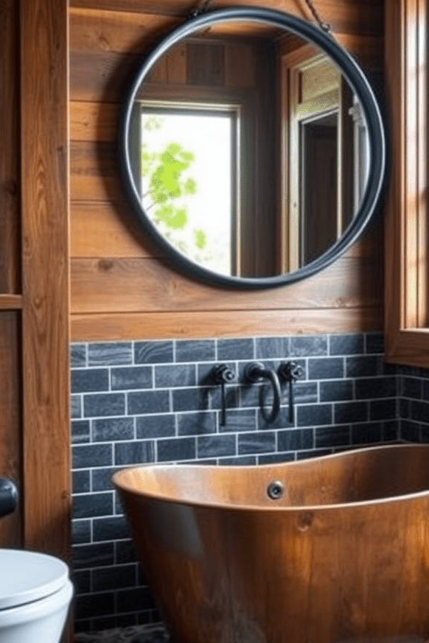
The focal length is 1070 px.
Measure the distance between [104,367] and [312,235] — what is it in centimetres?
96

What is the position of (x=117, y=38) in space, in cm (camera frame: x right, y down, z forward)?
(-34, -101, 386)

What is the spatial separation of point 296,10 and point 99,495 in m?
1.96

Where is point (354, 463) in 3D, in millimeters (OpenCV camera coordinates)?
(509, 519, 3876)

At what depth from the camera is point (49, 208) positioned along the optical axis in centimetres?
333

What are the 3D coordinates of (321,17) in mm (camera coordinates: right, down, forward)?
(410, -1171, 4130)

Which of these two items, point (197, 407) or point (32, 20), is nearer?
point (32, 20)

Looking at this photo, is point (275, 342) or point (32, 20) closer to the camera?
point (32, 20)

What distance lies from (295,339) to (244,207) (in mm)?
538

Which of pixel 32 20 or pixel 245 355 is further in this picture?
pixel 245 355

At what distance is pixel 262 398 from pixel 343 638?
1.13m

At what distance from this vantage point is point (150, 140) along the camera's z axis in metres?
3.88

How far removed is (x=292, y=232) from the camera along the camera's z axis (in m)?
4.07

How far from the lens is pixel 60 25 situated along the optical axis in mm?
3325

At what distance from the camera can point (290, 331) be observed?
161 inches

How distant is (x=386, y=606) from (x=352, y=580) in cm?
16

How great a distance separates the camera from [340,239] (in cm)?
412

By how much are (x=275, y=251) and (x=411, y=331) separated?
608mm

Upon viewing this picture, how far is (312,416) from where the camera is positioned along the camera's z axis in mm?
4128

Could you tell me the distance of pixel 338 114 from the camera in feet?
13.6

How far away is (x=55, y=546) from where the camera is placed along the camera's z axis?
3.37 meters
